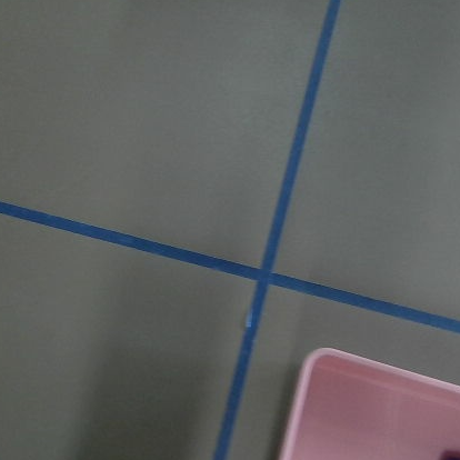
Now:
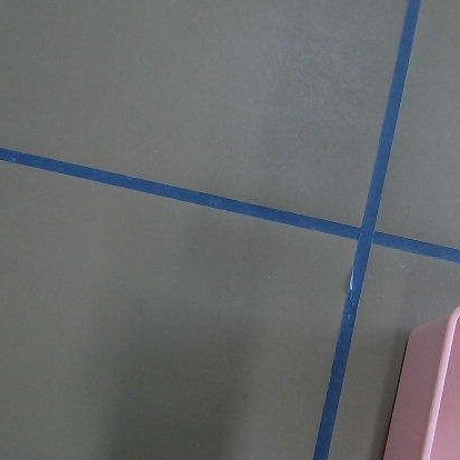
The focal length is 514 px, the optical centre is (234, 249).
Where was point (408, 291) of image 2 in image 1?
[300, 329]
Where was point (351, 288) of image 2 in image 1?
[248, 325]
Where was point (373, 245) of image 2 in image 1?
[270, 285]
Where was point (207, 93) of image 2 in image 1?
[125, 140]
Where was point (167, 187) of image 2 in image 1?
[83, 225]
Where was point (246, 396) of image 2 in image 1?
[145, 424]
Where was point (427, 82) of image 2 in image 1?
[327, 137]
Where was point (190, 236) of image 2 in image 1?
[102, 272]
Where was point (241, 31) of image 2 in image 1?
[161, 83]
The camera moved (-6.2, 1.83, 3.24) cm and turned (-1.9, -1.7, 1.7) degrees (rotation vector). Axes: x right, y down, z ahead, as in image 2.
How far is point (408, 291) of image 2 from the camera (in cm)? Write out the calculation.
In image 1: (300, 329)
Lens distortion: small
Without the rotation = (300, 329) rotated by (1.9, 1.7, -1.7) degrees = (317, 310)
Parallax in x = 317 - 408 = -91 px
Pixels from centre = 317 - 234 = 83 px
Depth = (focal length * move right - pixels from centre * move ahead) / parallax = (514 * (-6.2) - 83 * 3.24) / (-91) = (-3186.8 - 268.92) / (-91) = -3455.72 / (-91) = 38.0 cm
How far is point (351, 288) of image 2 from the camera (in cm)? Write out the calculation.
In image 1: (248, 325)
Lens distortion: small
Without the rotation = (248, 325) rotated by (1.9, 1.7, -1.7) degrees = (265, 307)
Parallax in x = 265 - 351 = -86 px
Pixels from centre = 265 - 234 = 31 px
Depth = (focal length * move right - pixels from centre * move ahead) / parallax = (514 * (-6.2) - 31 * 3.24) / (-86) = (-3186.8 - 100.44) / (-86) = -3287.24 / (-86) = 38.2 cm
